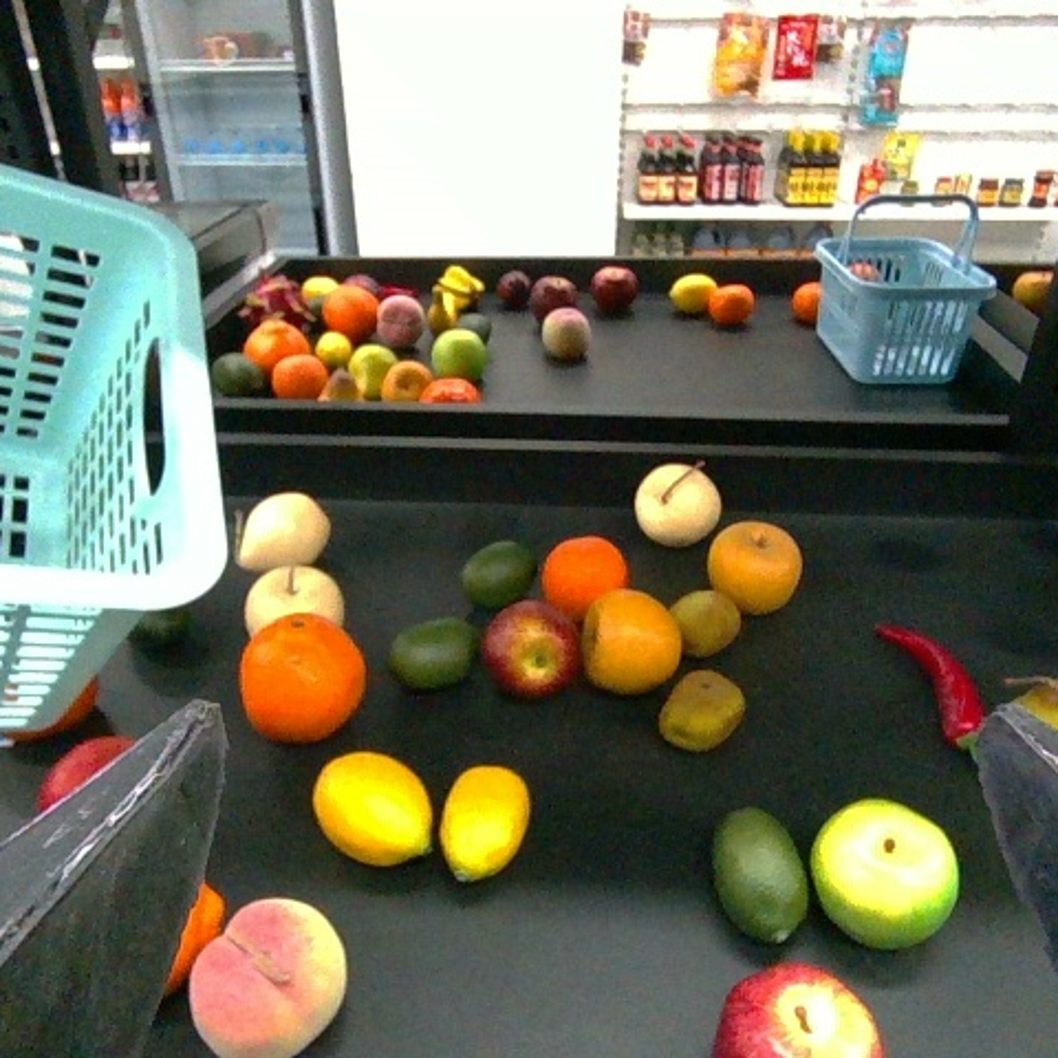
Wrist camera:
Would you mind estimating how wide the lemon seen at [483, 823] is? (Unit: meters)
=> 0.059
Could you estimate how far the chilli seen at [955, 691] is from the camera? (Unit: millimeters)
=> 719
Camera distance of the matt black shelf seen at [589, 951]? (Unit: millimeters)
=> 544
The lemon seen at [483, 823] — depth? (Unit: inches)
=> 22.7
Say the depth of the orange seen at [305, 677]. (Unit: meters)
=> 0.659
